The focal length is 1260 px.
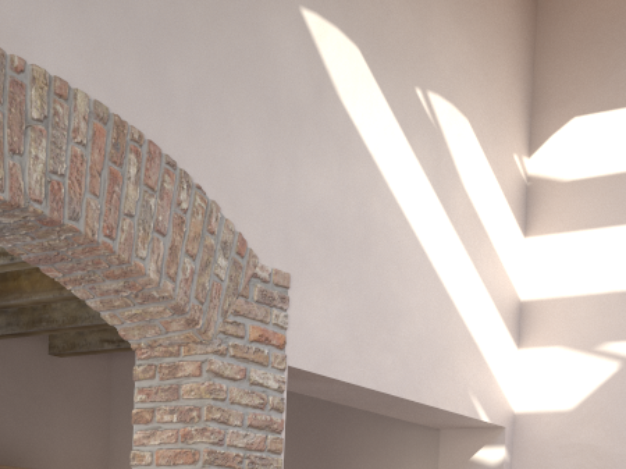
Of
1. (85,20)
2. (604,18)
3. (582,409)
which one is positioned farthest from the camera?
(604,18)

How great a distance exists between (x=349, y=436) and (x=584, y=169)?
6.02 feet

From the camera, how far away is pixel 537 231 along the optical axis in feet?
21.9

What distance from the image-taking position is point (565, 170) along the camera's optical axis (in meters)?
6.68

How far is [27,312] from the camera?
726 cm

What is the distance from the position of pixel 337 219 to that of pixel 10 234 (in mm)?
1496

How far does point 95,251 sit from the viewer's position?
172 inches

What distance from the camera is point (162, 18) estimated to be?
472 cm

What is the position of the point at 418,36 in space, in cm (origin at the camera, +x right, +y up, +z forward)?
(46, 80, 605)

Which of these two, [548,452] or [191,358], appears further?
[548,452]

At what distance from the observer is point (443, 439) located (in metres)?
6.61

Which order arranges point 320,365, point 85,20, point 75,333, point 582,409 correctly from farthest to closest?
point 75,333 → point 582,409 → point 320,365 → point 85,20

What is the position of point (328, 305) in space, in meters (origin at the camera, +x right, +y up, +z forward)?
(0.06, -0.27, 5.30)

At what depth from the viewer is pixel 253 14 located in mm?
5133

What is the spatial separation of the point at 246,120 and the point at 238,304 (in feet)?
2.17

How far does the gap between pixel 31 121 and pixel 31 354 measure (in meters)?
3.85

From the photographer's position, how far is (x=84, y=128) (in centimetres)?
433

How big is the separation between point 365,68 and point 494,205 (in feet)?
3.77

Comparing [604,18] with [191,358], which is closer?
[191,358]

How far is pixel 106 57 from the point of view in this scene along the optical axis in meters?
4.48

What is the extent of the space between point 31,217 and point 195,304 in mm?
710

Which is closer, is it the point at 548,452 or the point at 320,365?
the point at 320,365

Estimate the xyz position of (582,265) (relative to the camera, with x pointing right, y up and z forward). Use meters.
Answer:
(1.32, -0.14, 6.49)
